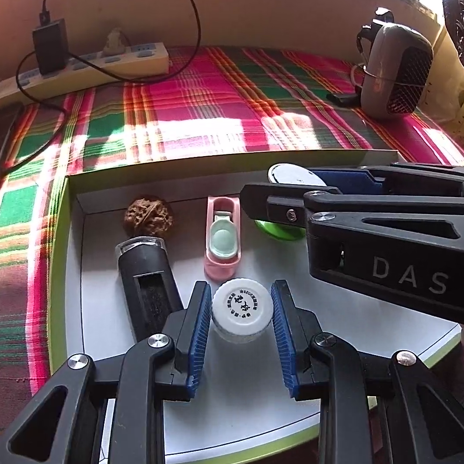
To drag a cursor across this photo from the walnut to the white-capped bottle at (242,308), which way would you move the mouse, left or right?
[1] left [2] right
Answer: 2
If the image is split into two equal columns numbered 0 and 1 from the right, which holds the walnut, column 0 or column 1?
[1] column 1 [2] column 0
Answer: 1
If this photo were placed immediately to the left of another photo, would the black case at (148,286) be closer to the join than to this photo's outer edge?
[1] no [2] yes
Answer: 1
Suppose the photo is turned upside down. Does the white-capped bottle at (242,308) end up nearer the top than the walnut?
[1] yes [2] no
Answer: 1
